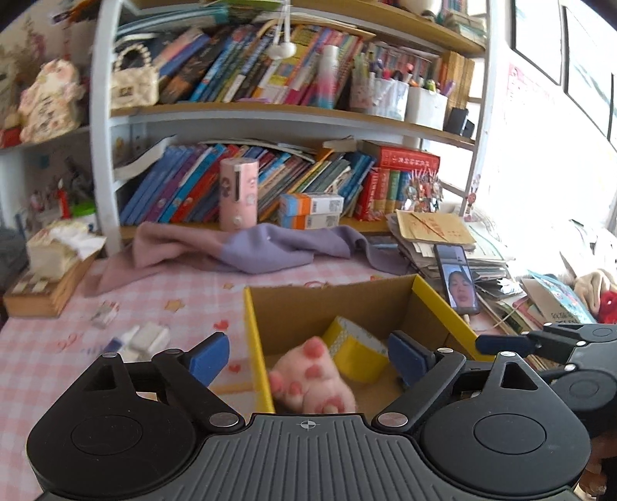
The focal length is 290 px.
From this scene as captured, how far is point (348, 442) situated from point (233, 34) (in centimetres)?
69.7

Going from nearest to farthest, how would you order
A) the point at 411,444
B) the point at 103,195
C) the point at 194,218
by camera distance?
the point at 411,444 < the point at 103,195 < the point at 194,218

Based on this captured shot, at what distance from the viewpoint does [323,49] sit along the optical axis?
0.511 meters

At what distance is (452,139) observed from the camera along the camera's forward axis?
687mm

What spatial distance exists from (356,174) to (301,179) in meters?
0.154

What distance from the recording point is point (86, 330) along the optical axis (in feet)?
1.161

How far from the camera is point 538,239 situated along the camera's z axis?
1.088 meters

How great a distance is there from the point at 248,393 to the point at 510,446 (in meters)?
0.326

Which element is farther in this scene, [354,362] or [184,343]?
[184,343]

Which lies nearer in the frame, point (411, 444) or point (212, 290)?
point (411, 444)

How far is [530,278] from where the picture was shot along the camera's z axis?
1.626ft

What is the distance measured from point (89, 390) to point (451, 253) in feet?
2.016

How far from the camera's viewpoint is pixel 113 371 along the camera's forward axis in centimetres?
7.2

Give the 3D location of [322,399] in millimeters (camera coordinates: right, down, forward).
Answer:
(12, 132, 265)

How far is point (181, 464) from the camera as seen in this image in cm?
4.3

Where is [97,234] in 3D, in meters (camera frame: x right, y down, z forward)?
(-0.495, -0.075, 0.537)

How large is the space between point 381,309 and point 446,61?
0.711m

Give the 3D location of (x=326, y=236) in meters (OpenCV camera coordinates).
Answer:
(0.035, -0.066, 0.628)

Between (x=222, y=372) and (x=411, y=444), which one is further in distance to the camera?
(x=222, y=372)

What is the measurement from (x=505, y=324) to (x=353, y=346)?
36.0 cm

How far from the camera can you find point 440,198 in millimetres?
785

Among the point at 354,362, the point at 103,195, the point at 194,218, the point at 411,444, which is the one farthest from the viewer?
the point at 194,218

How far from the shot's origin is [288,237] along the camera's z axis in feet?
1.925
